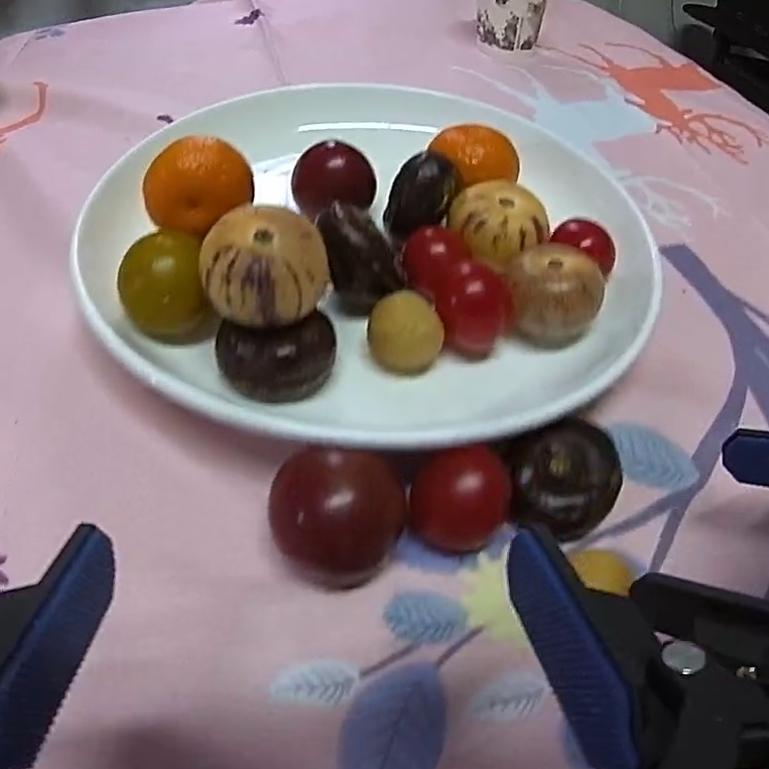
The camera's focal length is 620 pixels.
Of the red tomato and the white plate, which is a longer way from the camera?
A. the white plate B. the red tomato
Answer: A.
i need the depth for the dark purple fruit at (566,478)
A. 18.0 cm B. 10.5 cm
Answer: A.
What's the dark red plum's width?
A. 3.8 cm B. 6.4 cm
Answer: A.
Who is nearer to the camera, the small yellow fruit at (602,570) or the paper cup?
A. the paper cup B. the small yellow fruit
Answer: B.
For this image, determine the depth of the dark red plum.
A. 9.5 cm B. 16.1 cm
Answer: B.
I want to know how far the red tomato at (461,498) is from the paper cup at (511,4).
A. 30.1 cm B. 97.0 cm C. 44.5 cm D. 65.7 cm
Answer: C.
